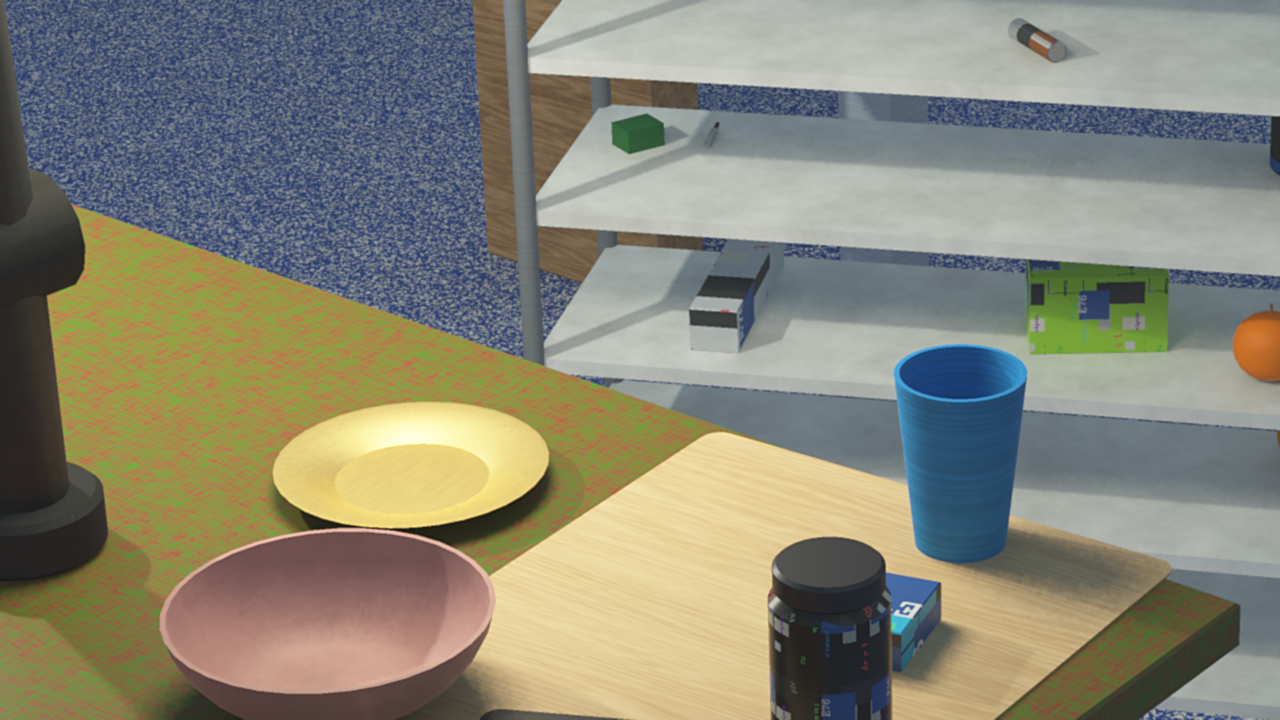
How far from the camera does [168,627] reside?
75.68 inches

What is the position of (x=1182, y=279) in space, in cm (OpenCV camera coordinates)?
(58.7, -8.7, 397.5)

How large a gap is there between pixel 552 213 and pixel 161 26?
71.68 inches

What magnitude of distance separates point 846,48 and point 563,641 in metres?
1.16

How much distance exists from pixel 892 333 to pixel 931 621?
1.23 m

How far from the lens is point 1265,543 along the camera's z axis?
10.219ft

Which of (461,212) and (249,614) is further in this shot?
(461,212)

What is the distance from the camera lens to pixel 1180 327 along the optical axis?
3.18m

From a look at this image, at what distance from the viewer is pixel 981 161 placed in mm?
3178

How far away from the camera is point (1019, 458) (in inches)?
128.92

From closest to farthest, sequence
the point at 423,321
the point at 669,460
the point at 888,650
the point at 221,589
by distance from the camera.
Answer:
the point at 888,650, the point at 221,589, the point at 669,460, the point at 423,321

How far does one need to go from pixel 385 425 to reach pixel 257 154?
87.71 inches

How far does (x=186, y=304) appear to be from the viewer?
2411 mm

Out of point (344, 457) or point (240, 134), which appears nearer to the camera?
point (344, 457)

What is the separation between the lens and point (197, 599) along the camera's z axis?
196.4 cm

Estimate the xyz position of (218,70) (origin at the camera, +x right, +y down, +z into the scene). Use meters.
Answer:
(-0.535, -0.368, 4.664)

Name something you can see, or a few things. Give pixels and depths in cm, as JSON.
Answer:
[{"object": "cup", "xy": [960, 446], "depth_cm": 201.0}, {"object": "bowl", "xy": [329, 625], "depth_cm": 199.4}]

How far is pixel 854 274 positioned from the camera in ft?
10.86
